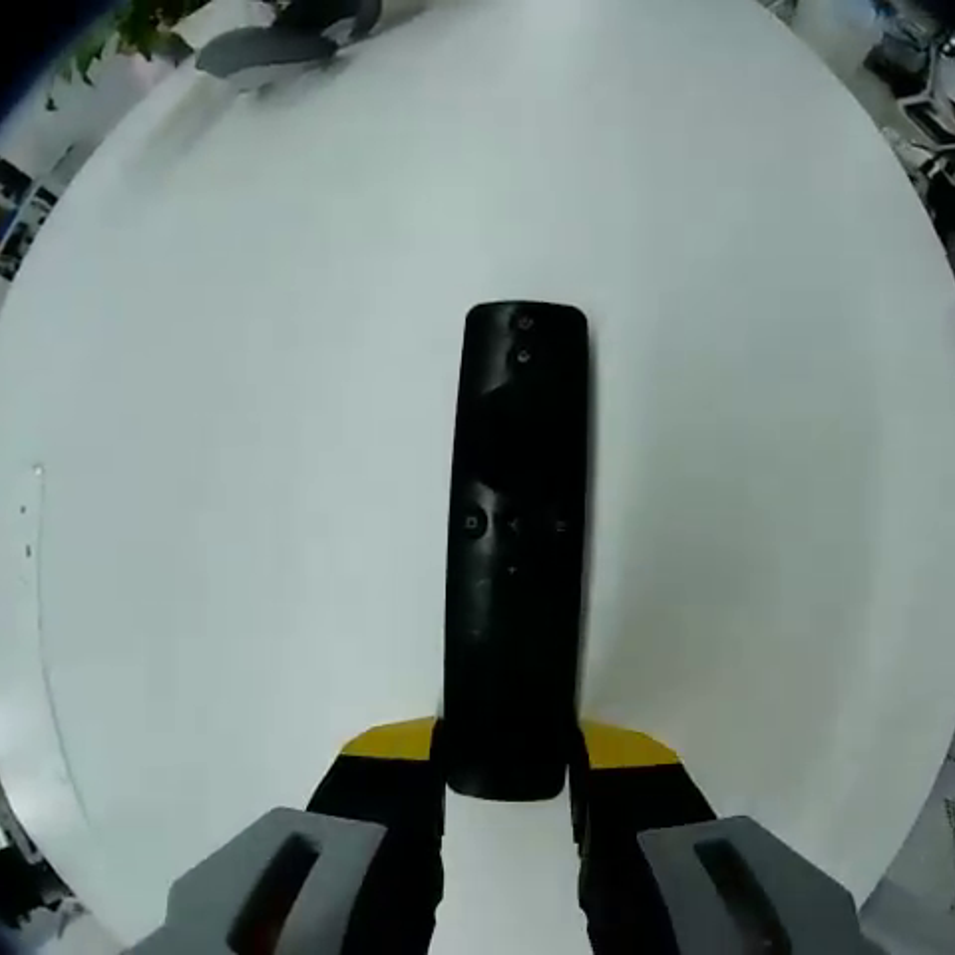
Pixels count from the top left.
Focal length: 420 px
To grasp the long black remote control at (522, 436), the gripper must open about 1.4 inches.
